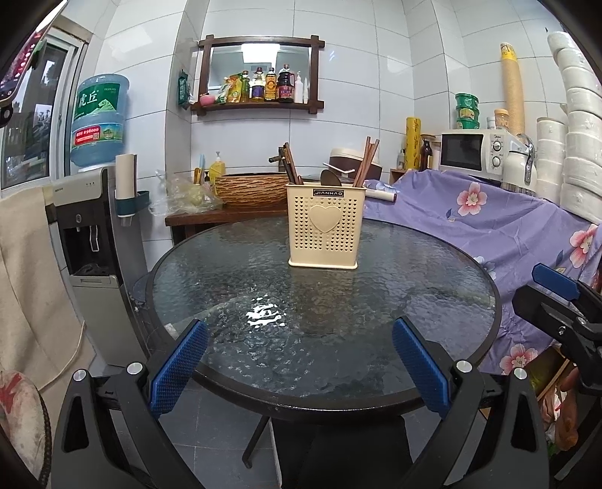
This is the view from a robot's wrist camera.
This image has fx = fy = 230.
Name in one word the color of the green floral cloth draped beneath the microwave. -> Purple
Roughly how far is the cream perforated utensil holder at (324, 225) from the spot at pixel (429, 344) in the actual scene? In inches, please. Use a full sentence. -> The actual distance between the cream perforated utensil holder at (324, 225) and the spot at pixel (429, 344) is close to 13.5 in.
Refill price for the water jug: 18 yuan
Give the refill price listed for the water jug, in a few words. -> 18 yuan
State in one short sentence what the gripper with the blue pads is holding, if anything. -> The gripper is not holding anything.
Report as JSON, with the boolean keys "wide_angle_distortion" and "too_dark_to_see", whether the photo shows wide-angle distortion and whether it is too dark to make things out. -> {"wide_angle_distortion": true, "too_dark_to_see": false}
